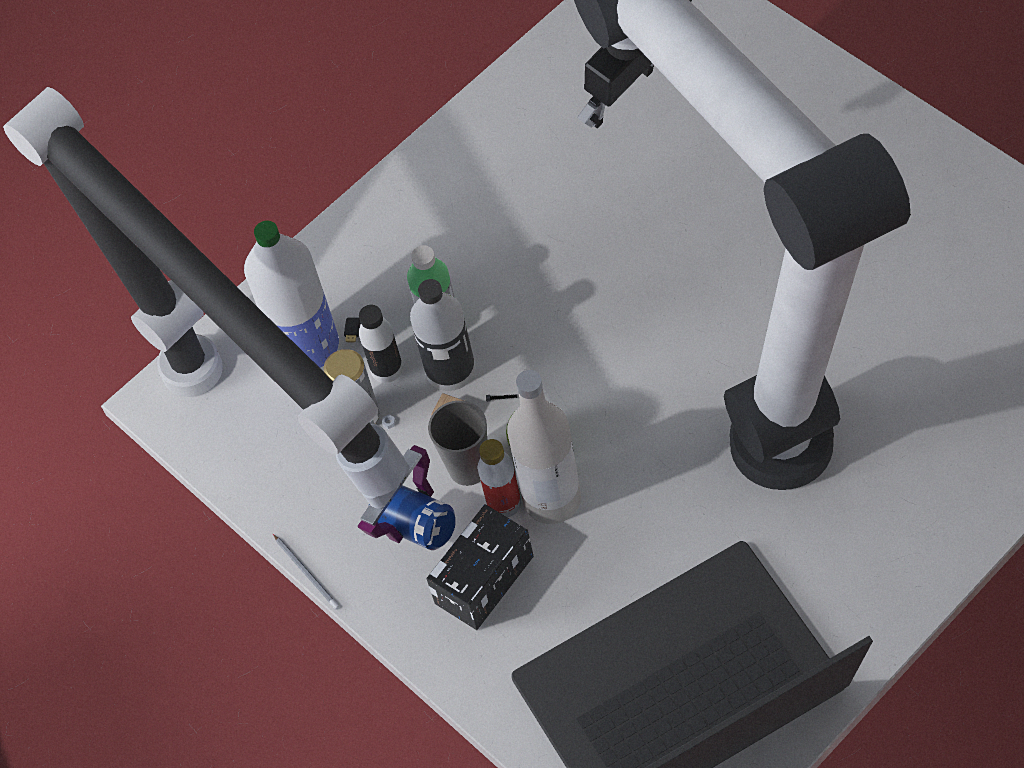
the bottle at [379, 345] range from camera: 2.8 metres
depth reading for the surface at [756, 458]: 2.7 metres
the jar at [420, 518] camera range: 2.7 metres
